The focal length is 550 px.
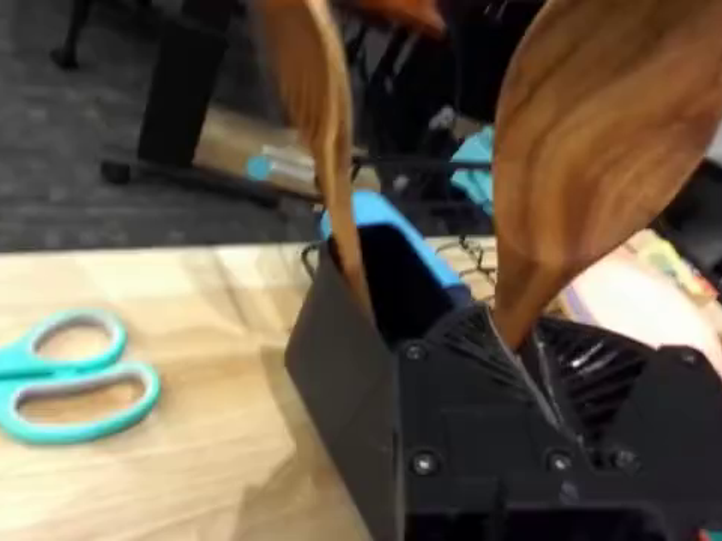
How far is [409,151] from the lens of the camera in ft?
7.593

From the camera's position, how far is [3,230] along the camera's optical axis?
52.41 inches

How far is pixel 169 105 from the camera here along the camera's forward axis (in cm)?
141.1

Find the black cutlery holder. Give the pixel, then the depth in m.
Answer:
[355, 353], 0.245 m

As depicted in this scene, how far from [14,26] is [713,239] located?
8.715 feet

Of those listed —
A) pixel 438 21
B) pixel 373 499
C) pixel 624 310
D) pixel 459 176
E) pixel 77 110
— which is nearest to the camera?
pixel 373 499

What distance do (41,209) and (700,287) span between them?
1.441 metres

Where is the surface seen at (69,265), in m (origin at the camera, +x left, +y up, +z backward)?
(0.175, 0.003, -0.339)

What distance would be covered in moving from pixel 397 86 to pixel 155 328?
7.780 feet

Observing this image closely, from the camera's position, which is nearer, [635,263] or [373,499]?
[373,499]

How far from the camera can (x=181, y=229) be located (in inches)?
61.29

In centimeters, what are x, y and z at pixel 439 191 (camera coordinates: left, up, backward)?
(-29.9, 29.8, -205.6)

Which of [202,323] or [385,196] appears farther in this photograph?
[385,196]

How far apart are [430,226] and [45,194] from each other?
4.033 ft

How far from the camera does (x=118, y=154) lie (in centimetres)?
152.5

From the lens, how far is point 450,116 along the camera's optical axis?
2326mm

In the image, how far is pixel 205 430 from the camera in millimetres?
305

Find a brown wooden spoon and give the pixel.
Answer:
[603,136]

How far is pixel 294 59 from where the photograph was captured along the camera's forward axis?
8.97 inches
